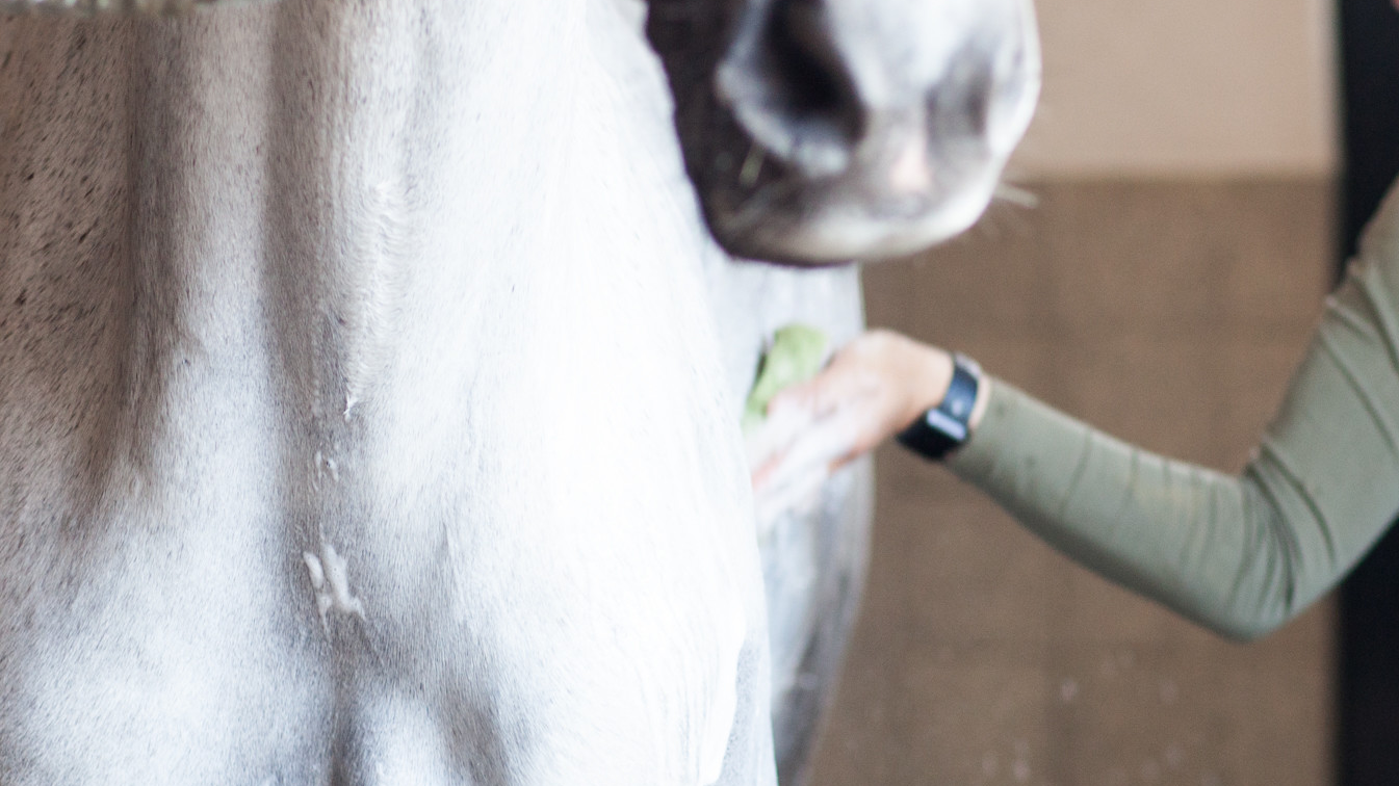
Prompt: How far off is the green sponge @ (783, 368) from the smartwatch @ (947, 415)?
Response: I get 0.10m.

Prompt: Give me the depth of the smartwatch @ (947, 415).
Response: It's roughly 1.56m from the lens.

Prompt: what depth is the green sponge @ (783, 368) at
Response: About 1.53m from the camera.

